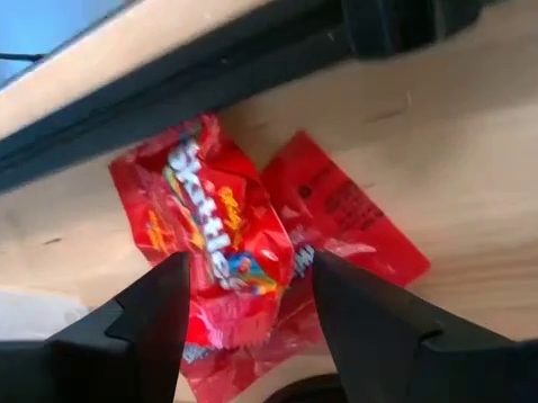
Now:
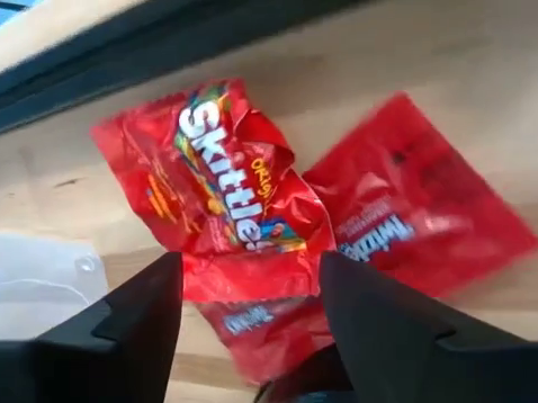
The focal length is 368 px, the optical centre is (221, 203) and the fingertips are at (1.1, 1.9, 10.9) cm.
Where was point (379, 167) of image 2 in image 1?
[292, 199]
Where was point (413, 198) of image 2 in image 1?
[322, 228]
